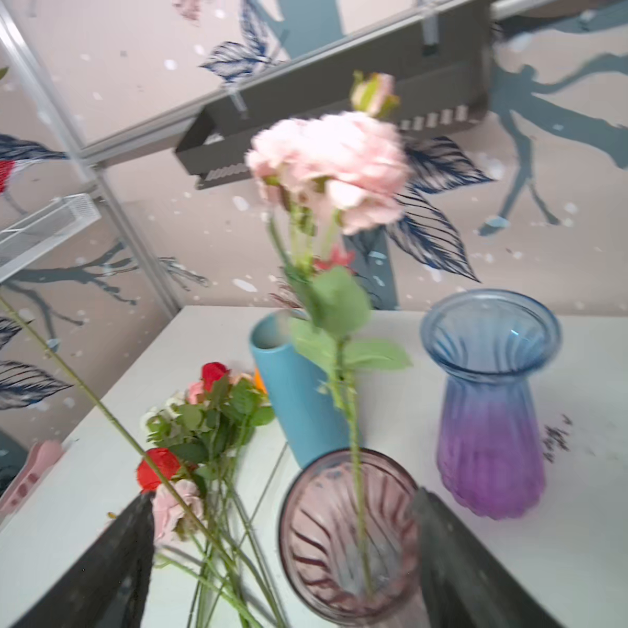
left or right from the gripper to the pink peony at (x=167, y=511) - Left.
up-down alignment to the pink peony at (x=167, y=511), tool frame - Down: 35 centimeters.
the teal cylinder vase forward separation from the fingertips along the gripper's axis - 25 centimeters.
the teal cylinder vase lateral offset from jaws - Right: 4 centimeters.
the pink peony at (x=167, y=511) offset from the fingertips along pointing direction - 24 centimeters.
